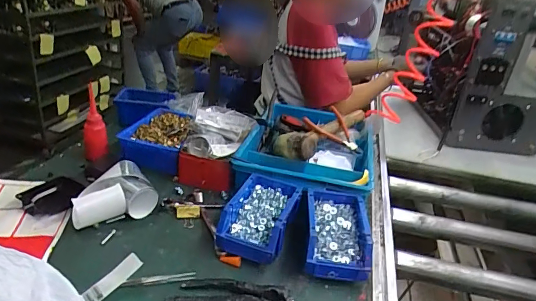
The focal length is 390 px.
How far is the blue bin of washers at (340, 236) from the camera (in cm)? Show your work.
Edges: (338, 191), (338, 280)
Real span across the line of sight ≈ 15.3 cm
Span in pixels = 280 − 191 = 89 px
Distance from the camera = focal length × real span ÷ span in pixels = 390 × 15.3 ÷ 89 = 67.0 cm
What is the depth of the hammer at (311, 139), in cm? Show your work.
Edges: (271, 150), (364, 112)
Real span across the line of sight ≈ 24.5 cm
Span in pixels = √((364 − 271)² + (150 − 112)²) = 100 px
Distance from the camera = focal length × real span ÷ span in pixels = 390 × 24.5 ÷ 100 = 95.5 cm
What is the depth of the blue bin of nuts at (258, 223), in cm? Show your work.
Edges: (273, 178), (243, 258)
Real span across the line of sight ≈ 15.2 cm
Span in pixels = √((273 − 243)² + (258 − 178)²) = 85 px
Distance from the camera = focal length × real span ÷ span in pixels = 390 × 15.2 ÷ 85 = 69.7 cm
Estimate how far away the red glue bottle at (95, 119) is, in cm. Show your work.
Edges: (91, 82), (91, 161)
Real span across the line of sight ≈ 16.9 cm
Span in pixels = 161 − 82 = 79 px
Distance from the camera = focal length × real span ÷ span in pixels = 390 × 16.9 ÷ 79 = 83.4 cm
